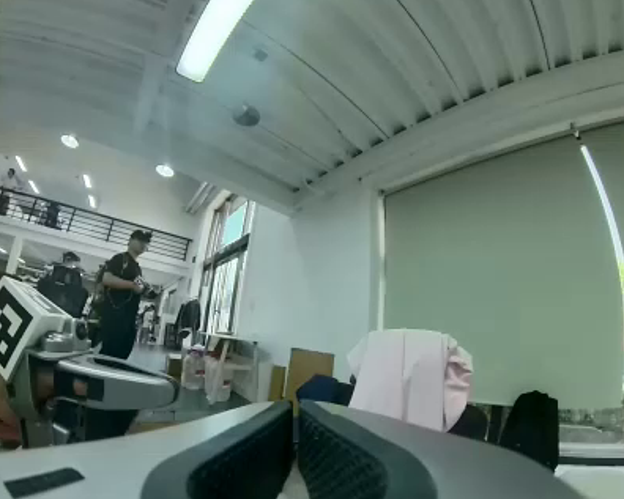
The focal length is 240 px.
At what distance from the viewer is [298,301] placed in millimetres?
2585

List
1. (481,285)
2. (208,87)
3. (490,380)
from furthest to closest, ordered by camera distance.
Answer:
(208,87) > (481,285) > (490,380)

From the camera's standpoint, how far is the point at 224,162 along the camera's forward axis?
2496mm

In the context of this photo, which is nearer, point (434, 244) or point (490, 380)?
point (490, 380)

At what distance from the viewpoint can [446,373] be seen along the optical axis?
0.528m

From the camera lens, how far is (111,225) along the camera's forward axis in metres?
4.548

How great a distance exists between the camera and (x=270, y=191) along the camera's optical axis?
289.6cm

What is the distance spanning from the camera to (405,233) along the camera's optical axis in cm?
209.6

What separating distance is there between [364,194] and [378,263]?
0.704 m

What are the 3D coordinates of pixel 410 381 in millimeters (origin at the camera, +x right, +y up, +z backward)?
(260, -333, -534)

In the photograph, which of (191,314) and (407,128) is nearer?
(407,128)

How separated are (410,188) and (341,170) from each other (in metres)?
0.758

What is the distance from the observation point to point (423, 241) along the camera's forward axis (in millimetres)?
1950

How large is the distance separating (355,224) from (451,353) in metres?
1.816

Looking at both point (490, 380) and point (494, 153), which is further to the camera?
point (494, 153)

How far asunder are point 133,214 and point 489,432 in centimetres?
645.2

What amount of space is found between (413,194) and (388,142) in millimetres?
538

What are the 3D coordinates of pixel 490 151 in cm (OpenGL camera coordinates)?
(140.7, 80.5, -162.7)

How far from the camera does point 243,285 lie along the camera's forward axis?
3.717 meters

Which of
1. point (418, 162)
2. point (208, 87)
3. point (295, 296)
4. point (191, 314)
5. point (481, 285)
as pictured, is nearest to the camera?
point (481, 285)

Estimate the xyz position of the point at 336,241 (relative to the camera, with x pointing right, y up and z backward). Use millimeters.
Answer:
(248, 81, -2416)

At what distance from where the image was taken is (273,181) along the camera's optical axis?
2.927m

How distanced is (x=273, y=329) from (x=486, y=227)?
2442mm
